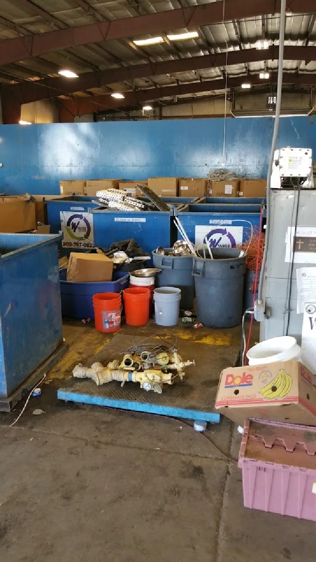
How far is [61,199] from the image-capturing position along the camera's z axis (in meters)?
5.90

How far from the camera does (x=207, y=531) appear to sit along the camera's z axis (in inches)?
65.8

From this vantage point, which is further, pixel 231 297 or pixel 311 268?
pixel 231 297

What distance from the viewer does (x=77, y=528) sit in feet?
5.52

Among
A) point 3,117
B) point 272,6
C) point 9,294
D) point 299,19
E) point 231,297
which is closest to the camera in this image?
point 9,294

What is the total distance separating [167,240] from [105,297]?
1.29m

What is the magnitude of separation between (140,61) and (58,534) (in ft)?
33.9

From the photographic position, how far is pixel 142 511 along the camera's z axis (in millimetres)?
1771

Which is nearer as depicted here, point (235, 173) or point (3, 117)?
point (235, 173)

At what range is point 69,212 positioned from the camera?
17.0 feet

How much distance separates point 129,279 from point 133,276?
19cm

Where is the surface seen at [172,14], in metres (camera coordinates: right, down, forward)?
(0.24, -4.33, 6.53)

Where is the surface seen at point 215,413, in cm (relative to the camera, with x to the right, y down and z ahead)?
(34, 77, 234)

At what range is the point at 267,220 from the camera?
2.21 m

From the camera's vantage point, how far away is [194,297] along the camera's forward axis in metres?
4.45

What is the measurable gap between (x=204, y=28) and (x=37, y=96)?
197 inches

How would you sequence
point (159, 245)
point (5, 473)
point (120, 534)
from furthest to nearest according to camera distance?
point (159, 245)
point (5, 473)
point (120, 534)

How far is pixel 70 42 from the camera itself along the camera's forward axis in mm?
7082

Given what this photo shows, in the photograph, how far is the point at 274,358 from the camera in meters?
2.07

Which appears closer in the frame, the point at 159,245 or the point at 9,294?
the point at 9,294

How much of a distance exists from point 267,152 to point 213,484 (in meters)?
7.07

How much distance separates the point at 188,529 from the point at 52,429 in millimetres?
1030

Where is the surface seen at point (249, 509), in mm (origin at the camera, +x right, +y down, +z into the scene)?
(405, 1014, 1785)
